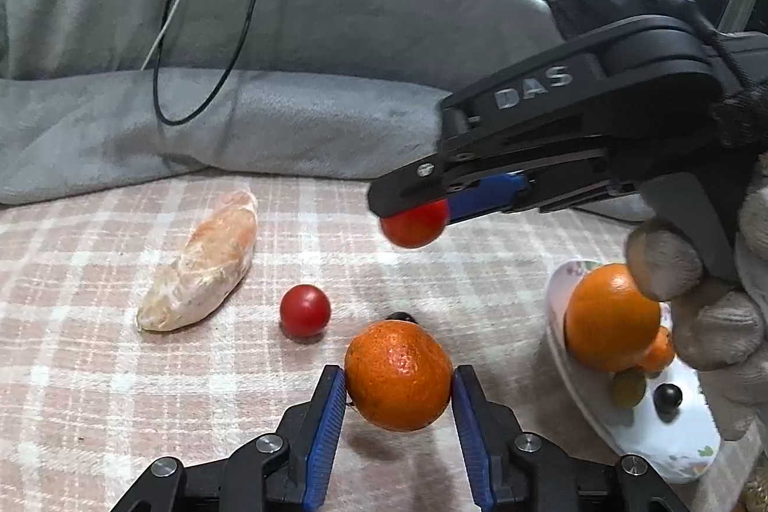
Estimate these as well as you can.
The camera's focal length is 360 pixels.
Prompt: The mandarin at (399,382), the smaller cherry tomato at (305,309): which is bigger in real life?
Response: The mandarin.

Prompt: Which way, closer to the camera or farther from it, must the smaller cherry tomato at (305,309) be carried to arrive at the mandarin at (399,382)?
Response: Closer.

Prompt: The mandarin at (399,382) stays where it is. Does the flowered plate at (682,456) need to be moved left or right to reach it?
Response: Left.

